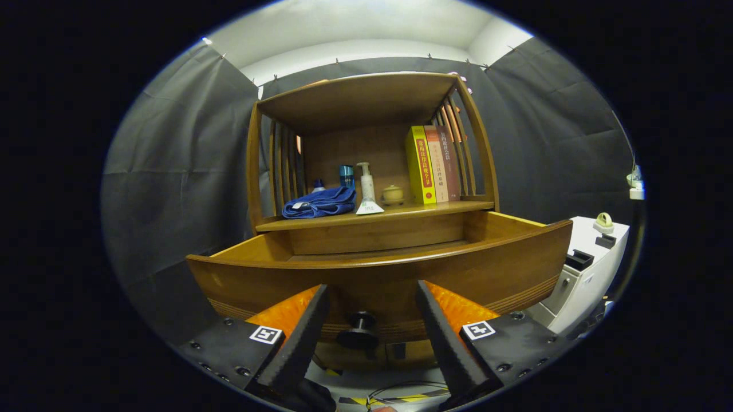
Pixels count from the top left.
**Estimate the camera's range to the countertop seen at x=446, y=207. Measure in cm.**
36.4

**Estimate the camera's range to the blue cup seen at x=346, y=175. Measure in cm.**
64.6

**Estimate the camera's range to the small lidded pot seen at x=392, y=194. Measure in cm.**
60.6

